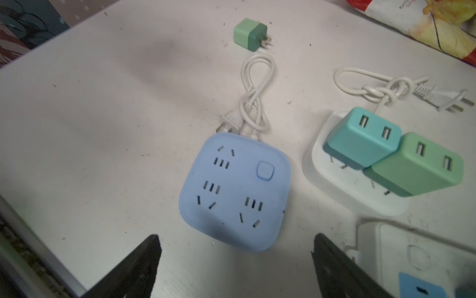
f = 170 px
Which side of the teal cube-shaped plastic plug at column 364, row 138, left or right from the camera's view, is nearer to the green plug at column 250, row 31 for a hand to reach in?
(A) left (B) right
A
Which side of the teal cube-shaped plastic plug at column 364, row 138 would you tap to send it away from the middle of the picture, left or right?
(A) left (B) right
A
